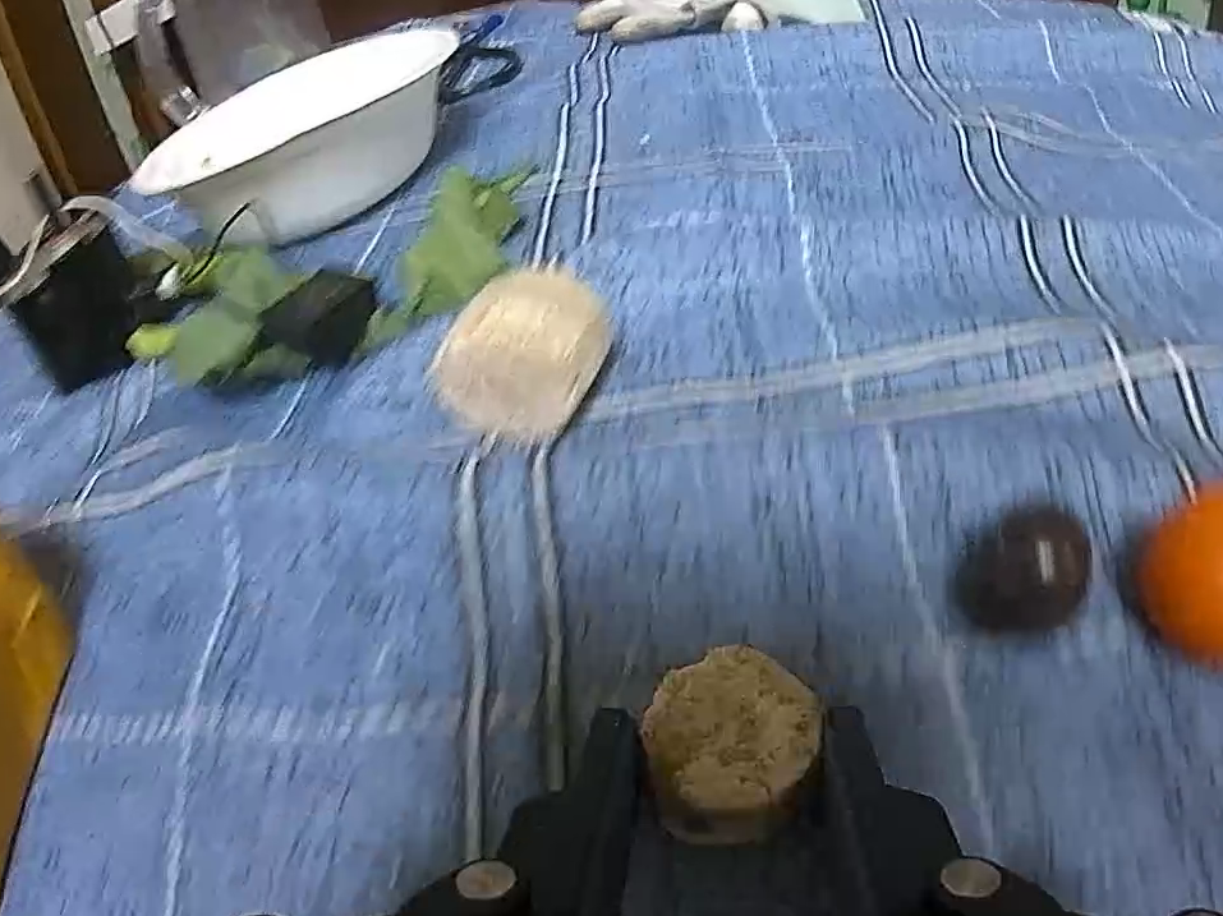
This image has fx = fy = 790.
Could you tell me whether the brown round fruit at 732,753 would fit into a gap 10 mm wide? No
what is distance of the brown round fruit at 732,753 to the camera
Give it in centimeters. 11.2 cm
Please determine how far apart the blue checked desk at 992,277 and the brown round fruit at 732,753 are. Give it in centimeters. 16.1 cm
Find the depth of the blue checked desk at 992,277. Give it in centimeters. 21.0 cm
